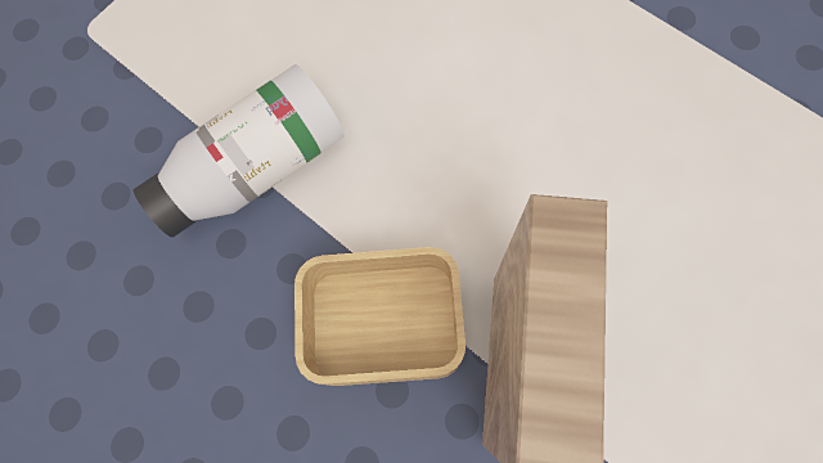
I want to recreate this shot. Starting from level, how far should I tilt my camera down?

73°

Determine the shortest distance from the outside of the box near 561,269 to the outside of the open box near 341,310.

1.2 cm

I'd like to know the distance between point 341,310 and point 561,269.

14.8 cm

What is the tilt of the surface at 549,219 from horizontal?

0°

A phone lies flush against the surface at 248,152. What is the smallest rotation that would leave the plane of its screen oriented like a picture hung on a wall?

56°

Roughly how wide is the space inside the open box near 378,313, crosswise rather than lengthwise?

5.1 cm

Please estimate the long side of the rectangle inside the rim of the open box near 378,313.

6.9 cm

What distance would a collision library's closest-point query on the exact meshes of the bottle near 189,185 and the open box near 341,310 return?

4.8 cm

